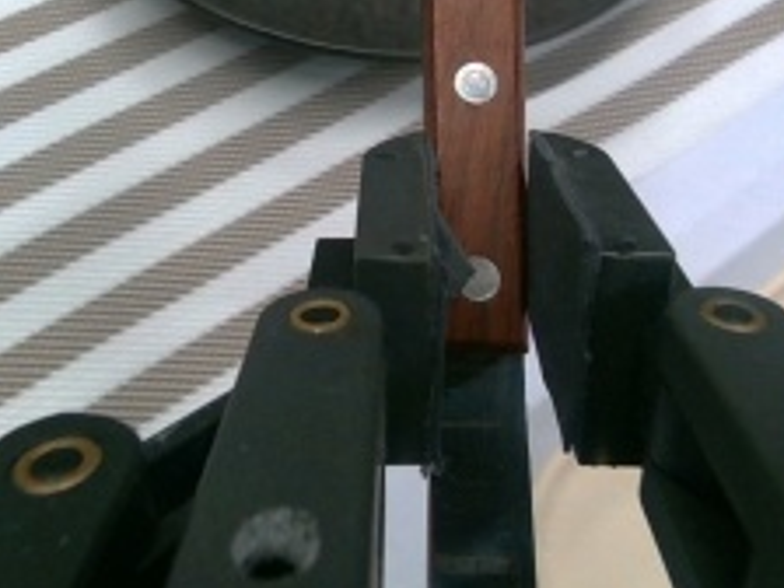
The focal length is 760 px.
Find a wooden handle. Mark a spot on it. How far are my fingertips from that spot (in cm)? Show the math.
Where the fingertips would meet: pixel (470, 203), depth ≈ 11.2 cm
Wooden handle: pixel (488, 201), depth ≈ 10.0 cm
Ahead = object depth - fingertip depth = 10.0 - 11.2 = -1.2 cm
Right of the fingertips ≈ 0.1 cm
Down from the fingertips ≈ 0.0 cm
Distance = √(ahead² + right² + down²) = √((-1.2)² + 0.1² + 0.0²) = 1.2 cm
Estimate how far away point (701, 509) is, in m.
0.070
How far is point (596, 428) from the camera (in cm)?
8.2
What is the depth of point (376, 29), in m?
0.208
